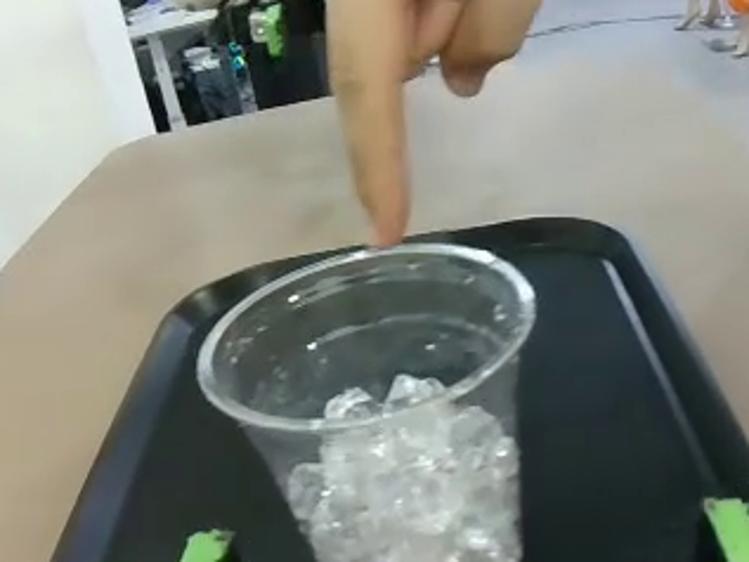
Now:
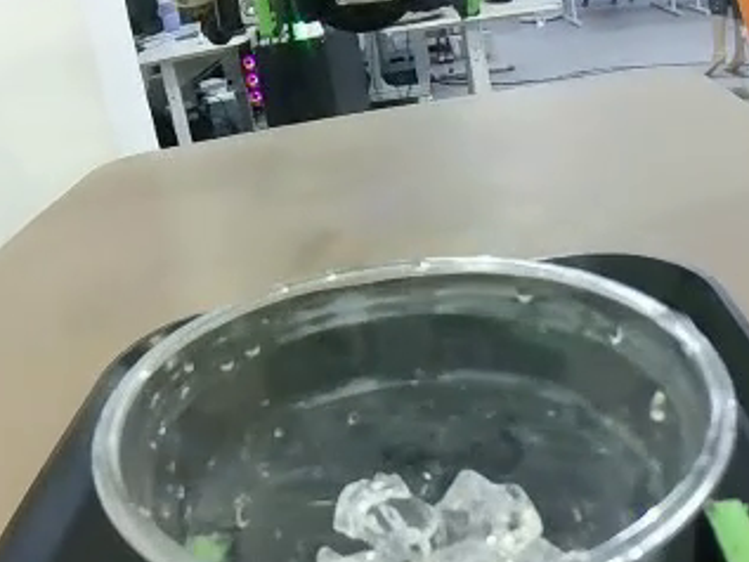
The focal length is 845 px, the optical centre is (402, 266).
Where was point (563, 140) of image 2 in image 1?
[523, 117]
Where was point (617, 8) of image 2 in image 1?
out of view
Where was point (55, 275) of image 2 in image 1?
[94, 249]
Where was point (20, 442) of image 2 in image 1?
[92, 385]
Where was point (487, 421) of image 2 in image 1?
[441, 334]
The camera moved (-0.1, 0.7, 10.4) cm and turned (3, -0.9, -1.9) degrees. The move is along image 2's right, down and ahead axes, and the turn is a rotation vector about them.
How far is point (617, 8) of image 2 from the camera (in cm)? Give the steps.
Match in image 1: out of view, so can't triangulate
Depth by eye ≈ 567.7 cm
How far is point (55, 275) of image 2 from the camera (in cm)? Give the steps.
Match in image 1: (94, 249)
Lens distortion: too large to triangulate
Depth by eye ≈ 52.2 cm
